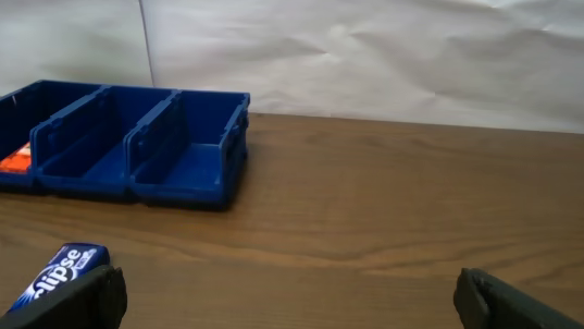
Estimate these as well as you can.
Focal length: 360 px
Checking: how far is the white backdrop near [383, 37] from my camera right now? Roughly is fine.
Approximately 0.54 m

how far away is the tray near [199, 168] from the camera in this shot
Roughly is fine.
Approximately 0.45 m

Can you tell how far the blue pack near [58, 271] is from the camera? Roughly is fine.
Approximately 0.28 m

